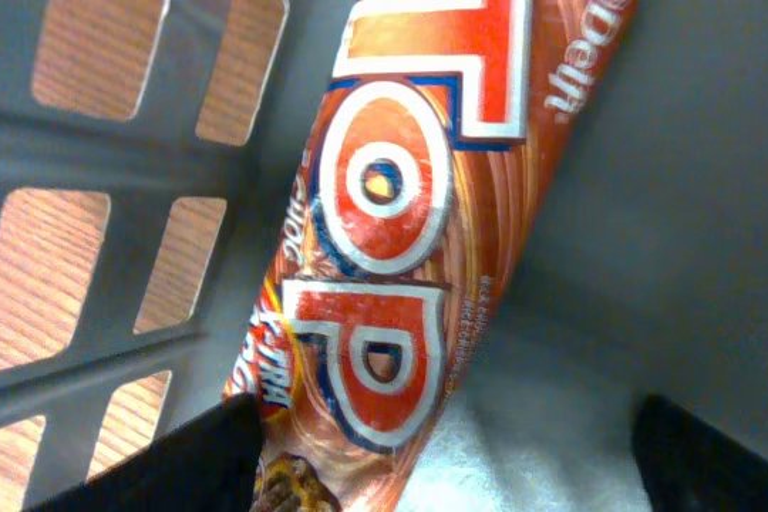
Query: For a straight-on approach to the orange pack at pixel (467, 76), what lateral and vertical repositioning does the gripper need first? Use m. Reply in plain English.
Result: 0.004 meters right and 0.065 meters up, then it's aligned.
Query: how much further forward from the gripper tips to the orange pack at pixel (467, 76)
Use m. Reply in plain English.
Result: Estimated 0.013 meters.
